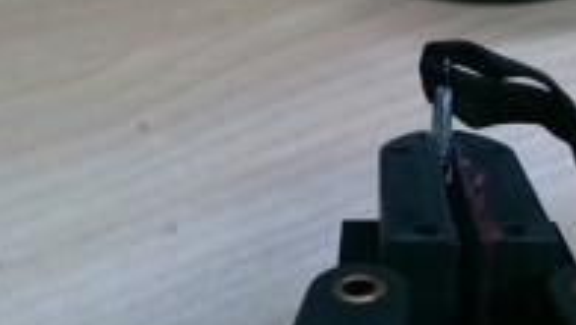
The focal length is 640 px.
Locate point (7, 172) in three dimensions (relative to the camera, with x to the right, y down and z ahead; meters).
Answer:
(-0.068, 0.002, 0.168)

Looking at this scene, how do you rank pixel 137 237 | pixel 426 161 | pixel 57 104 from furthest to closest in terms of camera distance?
pixel 57 104
pixel 137 237
pixel 426 161

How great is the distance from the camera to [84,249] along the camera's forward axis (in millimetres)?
156

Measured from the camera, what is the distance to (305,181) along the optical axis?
0.164m

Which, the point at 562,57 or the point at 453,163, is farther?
the point at 562,57

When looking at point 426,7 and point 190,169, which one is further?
point 426,7

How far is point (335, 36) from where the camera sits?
189 millimetres

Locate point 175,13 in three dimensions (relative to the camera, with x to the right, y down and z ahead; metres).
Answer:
(-0.032, -0.044, 0.195)

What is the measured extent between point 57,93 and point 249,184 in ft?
0.193

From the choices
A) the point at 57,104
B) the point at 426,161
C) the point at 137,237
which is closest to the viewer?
the point at 426,161

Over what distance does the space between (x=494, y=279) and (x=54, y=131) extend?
5.12 inches

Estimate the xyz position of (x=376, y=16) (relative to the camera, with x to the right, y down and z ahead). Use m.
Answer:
(0.027, -0.045, 0.194)

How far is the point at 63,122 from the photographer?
0.574 ft

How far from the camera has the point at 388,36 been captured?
0.189 metres

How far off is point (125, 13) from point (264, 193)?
0.240 ft

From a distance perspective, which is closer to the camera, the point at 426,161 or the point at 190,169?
the point at 426,161

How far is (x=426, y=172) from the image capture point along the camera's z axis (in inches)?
3.76

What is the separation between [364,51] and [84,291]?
9.8cm

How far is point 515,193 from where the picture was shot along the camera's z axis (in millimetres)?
87

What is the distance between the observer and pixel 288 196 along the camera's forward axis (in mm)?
162

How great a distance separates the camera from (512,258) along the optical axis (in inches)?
3.00
